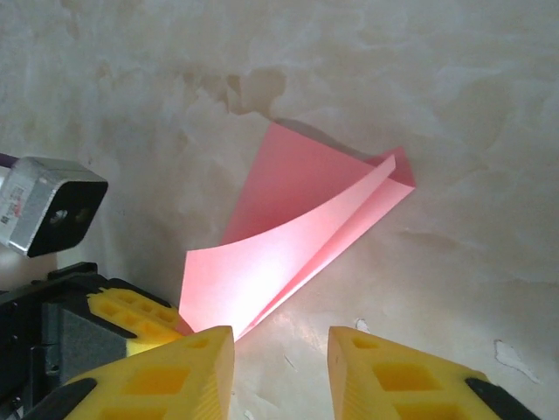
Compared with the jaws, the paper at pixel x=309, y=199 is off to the right.
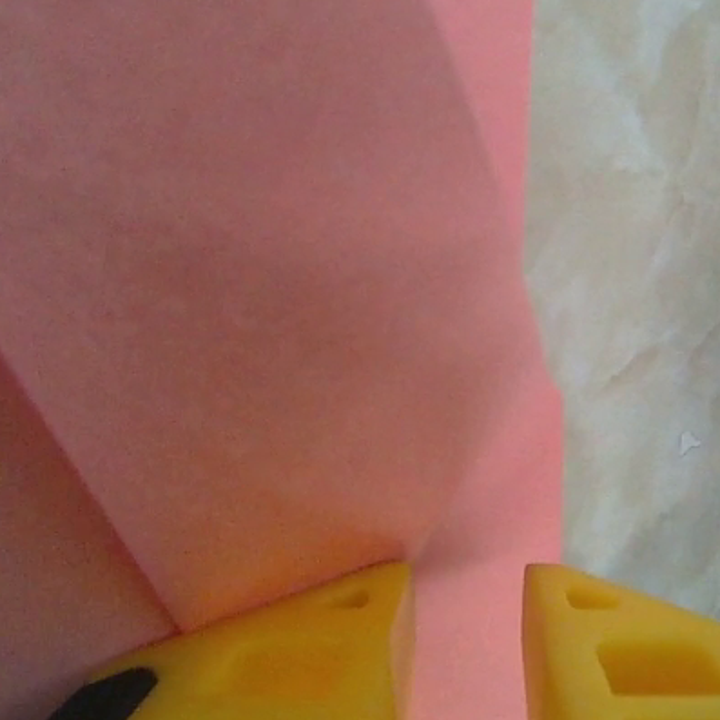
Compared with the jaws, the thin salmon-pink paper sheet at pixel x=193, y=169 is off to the left.
